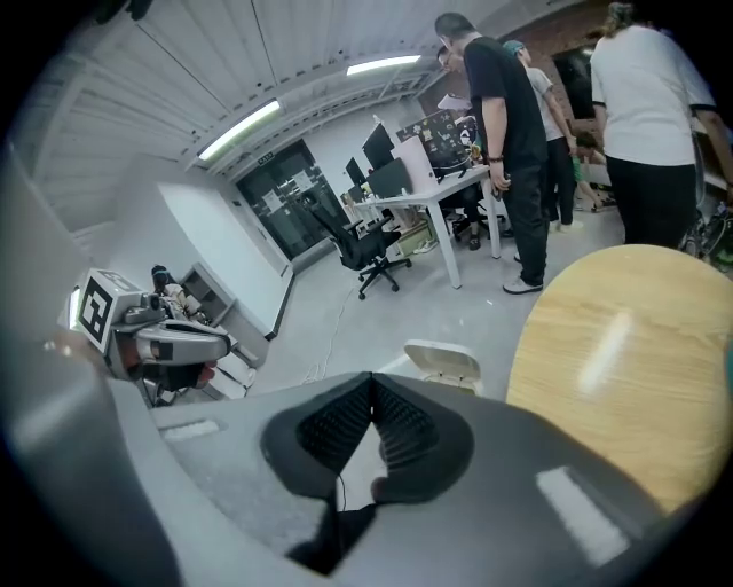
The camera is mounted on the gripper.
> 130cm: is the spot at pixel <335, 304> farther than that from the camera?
Yes.
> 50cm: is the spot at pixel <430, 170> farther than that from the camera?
Yes.
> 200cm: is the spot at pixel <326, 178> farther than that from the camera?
Yes.
